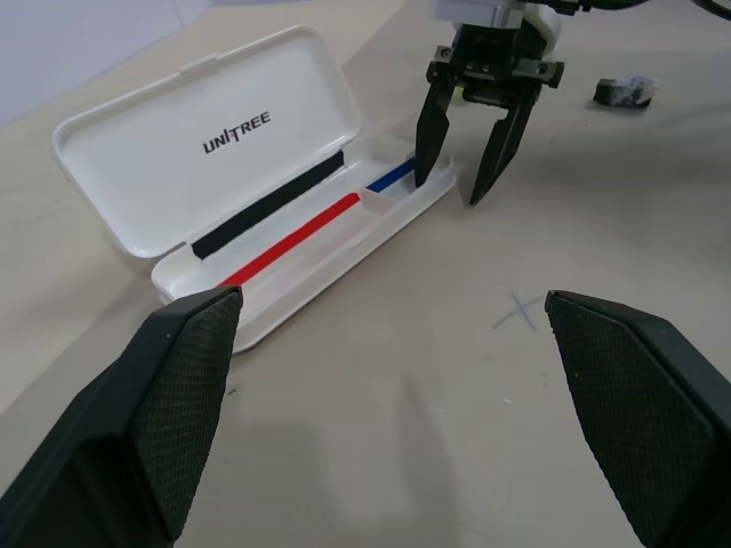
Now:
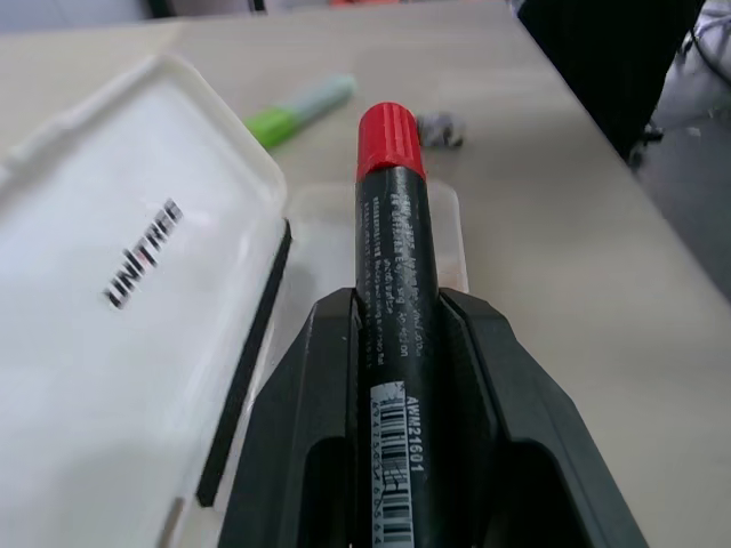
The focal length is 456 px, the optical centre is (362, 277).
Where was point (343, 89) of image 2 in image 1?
hidden
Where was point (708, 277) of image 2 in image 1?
out of view
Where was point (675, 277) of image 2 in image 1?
out of view
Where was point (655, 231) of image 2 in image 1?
out of view
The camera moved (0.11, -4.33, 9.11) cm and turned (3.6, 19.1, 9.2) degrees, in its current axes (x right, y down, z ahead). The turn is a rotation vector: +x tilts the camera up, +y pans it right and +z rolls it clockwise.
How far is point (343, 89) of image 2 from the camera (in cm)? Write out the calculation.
Same point in image 1: hidden, so can't triangulate
Estimated depth ~ 33.8 cm
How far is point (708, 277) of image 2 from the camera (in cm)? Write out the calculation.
Same point in image 1: out of view, so can't triangulate
Estimated depth ~ 18.0 cm
